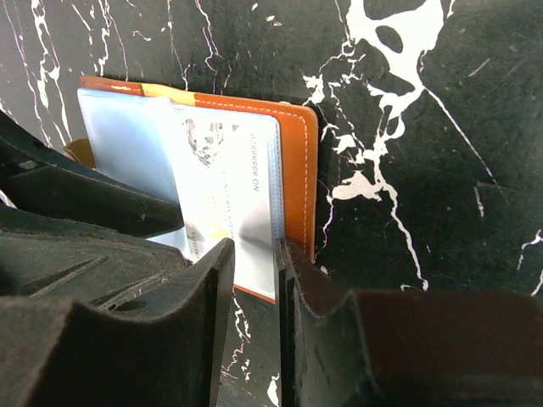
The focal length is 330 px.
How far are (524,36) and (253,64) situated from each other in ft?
0.275

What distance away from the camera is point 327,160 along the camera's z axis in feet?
0.410

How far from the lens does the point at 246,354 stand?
8.79 inches

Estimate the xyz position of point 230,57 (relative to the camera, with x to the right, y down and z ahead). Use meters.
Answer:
(-0.017, -0.059, 0.132)

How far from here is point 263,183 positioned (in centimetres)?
13.8

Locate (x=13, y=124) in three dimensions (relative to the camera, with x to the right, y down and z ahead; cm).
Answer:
(-12.8, -4.1, 16.4)

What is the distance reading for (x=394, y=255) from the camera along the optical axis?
0.124 m

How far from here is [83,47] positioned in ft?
0.623

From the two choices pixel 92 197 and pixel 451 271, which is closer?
pixel 451 271

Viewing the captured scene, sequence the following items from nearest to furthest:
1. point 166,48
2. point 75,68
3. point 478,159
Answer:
1. point 478,159
2. point 166,48
3. point 75,68

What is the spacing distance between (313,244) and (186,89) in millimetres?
92

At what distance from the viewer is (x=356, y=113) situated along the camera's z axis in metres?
0.111

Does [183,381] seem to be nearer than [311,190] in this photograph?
Yes

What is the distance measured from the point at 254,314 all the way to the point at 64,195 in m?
0.121

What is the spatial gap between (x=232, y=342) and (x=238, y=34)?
0.188m

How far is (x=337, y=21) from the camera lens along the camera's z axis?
10.2 centimetres

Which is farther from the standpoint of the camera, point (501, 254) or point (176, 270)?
point (176, 270)

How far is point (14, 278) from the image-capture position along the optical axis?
0.451 feet

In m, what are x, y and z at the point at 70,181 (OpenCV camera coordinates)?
(-0.101, -0.013, 0.165)

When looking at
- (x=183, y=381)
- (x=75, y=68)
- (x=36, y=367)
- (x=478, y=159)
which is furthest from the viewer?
(x=75, y=68)

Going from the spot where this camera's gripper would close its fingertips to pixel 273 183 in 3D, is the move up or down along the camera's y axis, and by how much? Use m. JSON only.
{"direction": "up", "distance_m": 0.026}

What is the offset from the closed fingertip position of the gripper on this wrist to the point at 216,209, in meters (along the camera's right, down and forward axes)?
(-0.019, -0.016, 0.013)

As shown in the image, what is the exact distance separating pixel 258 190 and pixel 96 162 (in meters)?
0.122

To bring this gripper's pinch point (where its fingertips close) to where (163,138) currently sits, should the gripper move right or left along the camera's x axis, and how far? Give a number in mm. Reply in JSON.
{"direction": "left", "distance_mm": 44}

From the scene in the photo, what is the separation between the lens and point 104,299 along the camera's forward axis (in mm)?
155

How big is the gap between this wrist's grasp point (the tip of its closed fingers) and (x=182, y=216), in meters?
0.050

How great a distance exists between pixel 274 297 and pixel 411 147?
0.331ft
